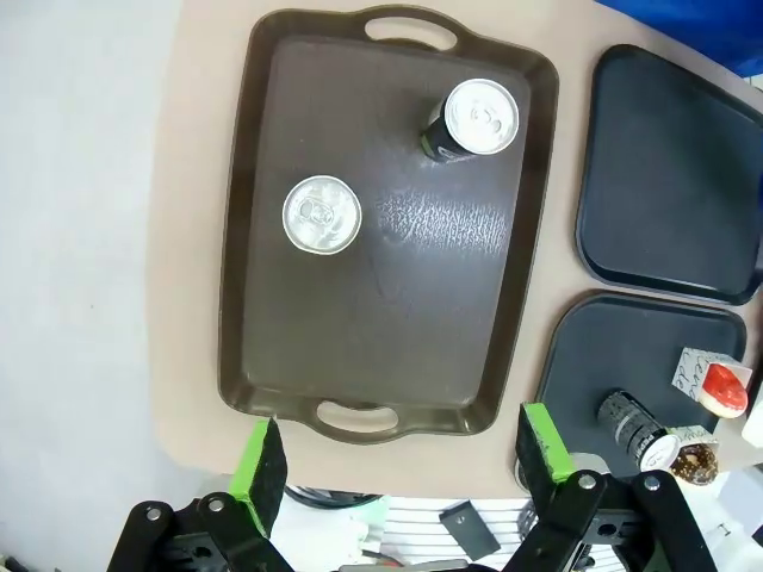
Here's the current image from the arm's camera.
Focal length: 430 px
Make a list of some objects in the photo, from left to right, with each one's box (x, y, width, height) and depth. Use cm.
brown serving tray: [219, 6, 339, 437], 42.4 cm
soda can: [283, 175, 79, 80], 27.6 cm
soda can: [421, 79, 99, 84], 26.5 cm
dark gray rectangular object: [439, 500, 62, 61], 66.9 cm
black tray: [538, 293, 208, 184], 44.2 cm
black tray: [577, 45, 186, 260], 40.5 cm
soda can: [597, 390, 84, 81], 35.1 cm
chocolate donut: [670, 443, 49, 43], 42.3 cm
red and white pastry: [699, 363, 49, 55], 38.5 cm

